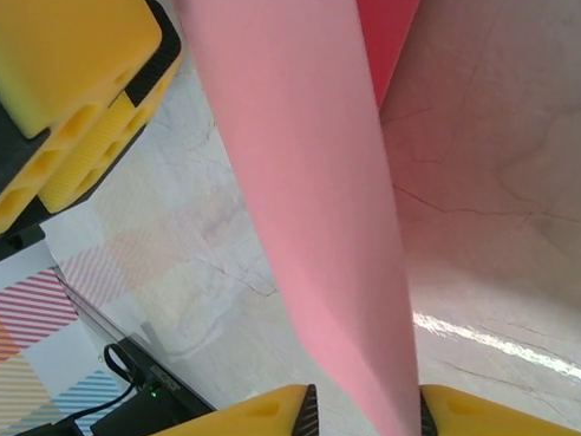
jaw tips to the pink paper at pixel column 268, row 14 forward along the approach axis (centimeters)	5.0
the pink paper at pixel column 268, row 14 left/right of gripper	left
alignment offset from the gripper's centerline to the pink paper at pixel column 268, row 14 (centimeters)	left by 2.2 / up by 7.0
